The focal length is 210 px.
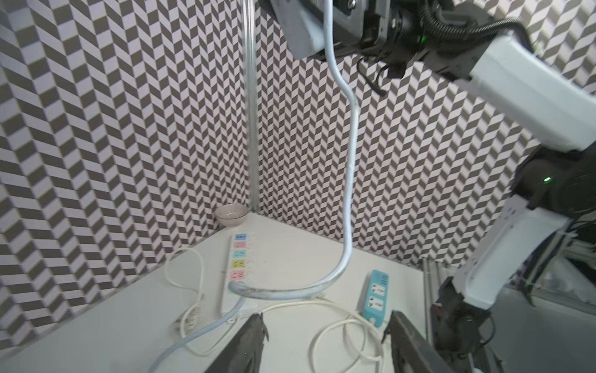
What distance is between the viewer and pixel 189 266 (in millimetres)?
599

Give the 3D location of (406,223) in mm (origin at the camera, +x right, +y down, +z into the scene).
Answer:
(320, 84, 699)

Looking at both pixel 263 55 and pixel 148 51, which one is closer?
pixel 148 51

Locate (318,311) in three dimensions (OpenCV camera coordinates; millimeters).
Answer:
(17, 259, 503)

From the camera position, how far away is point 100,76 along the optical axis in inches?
16.14

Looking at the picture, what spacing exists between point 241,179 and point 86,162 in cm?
48.8

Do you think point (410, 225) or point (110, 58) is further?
point (410, 225)

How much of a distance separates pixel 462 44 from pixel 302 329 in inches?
20.80

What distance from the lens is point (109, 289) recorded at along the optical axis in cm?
51.3

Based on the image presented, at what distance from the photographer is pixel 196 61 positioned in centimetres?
57.5

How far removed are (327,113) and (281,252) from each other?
44.9 cm

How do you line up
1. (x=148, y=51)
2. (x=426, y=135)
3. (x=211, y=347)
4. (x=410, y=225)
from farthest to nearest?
(x=410, y=225) → (x=426, y=135) → (x=148, y=51) → (x=211, y=347)

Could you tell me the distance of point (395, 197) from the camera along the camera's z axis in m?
0.69

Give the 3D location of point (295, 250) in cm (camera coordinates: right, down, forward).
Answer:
(-4.9, 17.2, 69.6)

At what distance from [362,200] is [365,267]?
0.21 meters

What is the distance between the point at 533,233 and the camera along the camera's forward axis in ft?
1.01

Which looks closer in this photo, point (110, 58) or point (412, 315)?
point (110, 58)

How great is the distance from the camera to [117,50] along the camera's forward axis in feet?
1.39

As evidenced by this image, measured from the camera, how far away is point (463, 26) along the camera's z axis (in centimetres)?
23.5

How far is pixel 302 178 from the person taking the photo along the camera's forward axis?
79.9 centimetres

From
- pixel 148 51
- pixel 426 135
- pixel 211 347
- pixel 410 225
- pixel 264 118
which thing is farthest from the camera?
pixel 264 118

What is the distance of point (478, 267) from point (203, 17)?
0.83m

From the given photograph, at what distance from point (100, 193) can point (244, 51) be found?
1.884 feet
